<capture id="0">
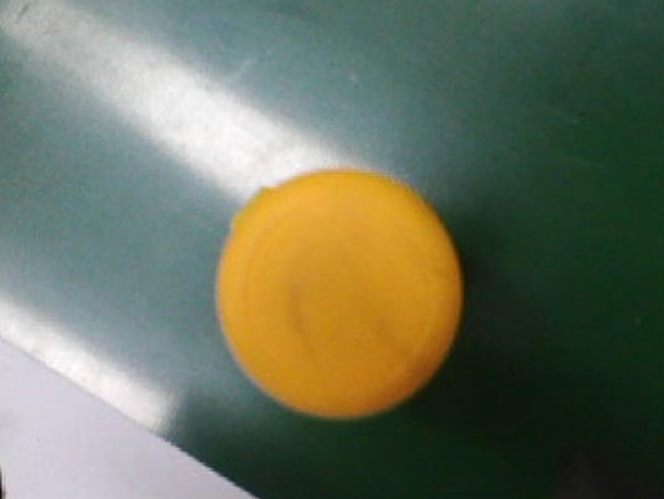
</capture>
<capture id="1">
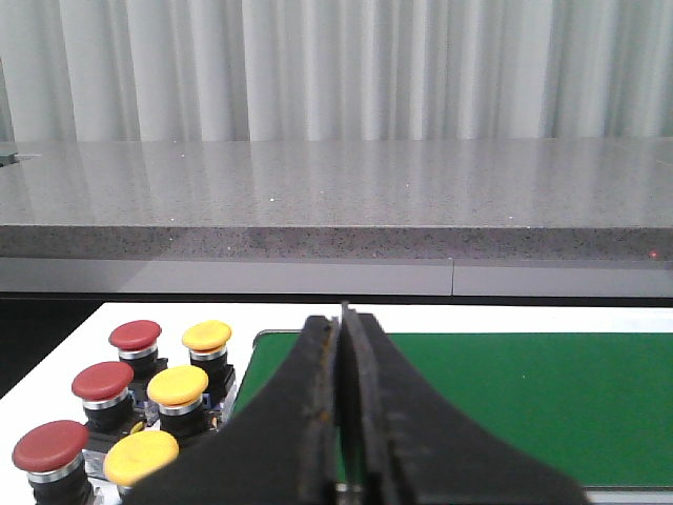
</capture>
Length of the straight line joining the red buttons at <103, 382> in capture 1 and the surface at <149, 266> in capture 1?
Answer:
My estimate is 287 millimeters.
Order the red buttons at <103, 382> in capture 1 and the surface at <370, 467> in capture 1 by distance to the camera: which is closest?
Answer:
It's the surface at <370, 467> in capture 1.
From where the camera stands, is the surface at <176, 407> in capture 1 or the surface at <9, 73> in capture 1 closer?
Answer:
That's the surface at <176, 407> in capture 1.
